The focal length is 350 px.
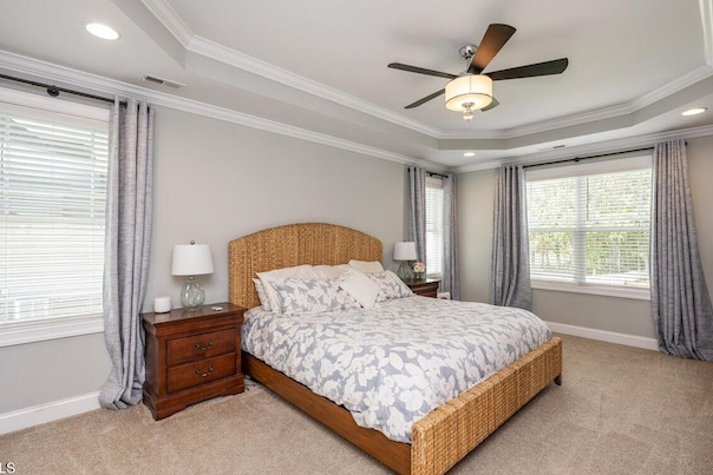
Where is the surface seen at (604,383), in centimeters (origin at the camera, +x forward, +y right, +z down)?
(316, 222, 131)

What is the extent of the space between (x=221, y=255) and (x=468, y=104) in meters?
2.48

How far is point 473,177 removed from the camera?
5.74m

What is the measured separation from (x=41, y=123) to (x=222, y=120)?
132cm

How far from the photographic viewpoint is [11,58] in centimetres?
228

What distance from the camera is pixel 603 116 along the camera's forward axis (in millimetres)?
3948

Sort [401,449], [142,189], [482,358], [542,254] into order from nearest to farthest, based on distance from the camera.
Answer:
[401,449] → [482,358] → [142,189] → [542,254]

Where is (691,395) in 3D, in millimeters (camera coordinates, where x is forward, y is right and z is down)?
(2913, 2751, 1301)

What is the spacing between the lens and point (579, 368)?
3.54 metres

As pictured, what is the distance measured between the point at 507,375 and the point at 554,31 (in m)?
2.36

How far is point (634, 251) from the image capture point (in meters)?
4.32

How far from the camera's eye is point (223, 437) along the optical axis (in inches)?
90.0

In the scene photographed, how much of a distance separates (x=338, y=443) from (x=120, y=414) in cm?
165

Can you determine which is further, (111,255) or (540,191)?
(540,191)

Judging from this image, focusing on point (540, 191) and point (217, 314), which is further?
point (540, 191)

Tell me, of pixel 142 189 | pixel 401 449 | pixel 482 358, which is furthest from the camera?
pixel 142 189

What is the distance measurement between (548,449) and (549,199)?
3.73 meters

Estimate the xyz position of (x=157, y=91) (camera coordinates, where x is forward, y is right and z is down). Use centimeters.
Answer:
(286, -163, -120)

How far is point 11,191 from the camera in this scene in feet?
7.79

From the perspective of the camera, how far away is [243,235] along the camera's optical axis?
3471 millimetres

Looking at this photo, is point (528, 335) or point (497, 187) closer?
point (528, 335)

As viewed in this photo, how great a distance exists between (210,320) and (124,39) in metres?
1.97

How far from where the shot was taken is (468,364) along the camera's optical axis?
7.08 ft
